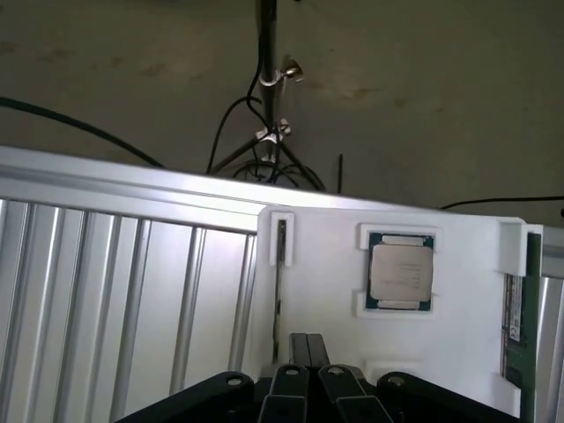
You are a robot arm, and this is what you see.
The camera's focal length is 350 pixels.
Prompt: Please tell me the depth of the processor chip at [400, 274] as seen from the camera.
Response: approximately 23.4 centimeters

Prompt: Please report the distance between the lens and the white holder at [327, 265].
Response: approximately 24.6 centimeters

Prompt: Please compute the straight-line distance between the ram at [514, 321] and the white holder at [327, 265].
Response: approximately 13.6 centimeters

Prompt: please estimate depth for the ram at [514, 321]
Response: approximately 23.9 centimeters

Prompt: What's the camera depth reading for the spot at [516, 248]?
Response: approximately 23.1 centimeters

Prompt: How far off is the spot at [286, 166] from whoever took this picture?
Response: approximately 106.3 centimeters

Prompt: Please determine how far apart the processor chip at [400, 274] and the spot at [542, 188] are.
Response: approximately 122.3 centimeters

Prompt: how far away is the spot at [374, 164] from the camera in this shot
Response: approximately 112.5 centimeters

